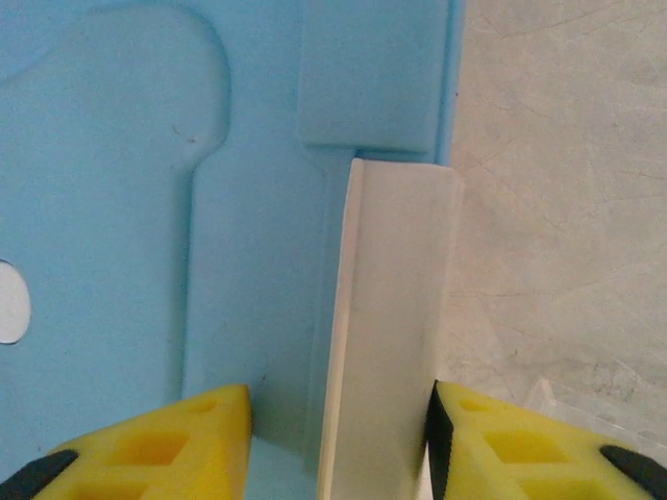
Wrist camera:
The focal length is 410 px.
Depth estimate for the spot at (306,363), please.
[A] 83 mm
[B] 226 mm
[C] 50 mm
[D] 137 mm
A
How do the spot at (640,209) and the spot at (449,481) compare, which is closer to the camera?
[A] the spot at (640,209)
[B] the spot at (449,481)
B
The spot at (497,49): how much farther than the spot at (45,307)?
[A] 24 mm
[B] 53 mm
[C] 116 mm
C
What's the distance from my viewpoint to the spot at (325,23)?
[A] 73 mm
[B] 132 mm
A
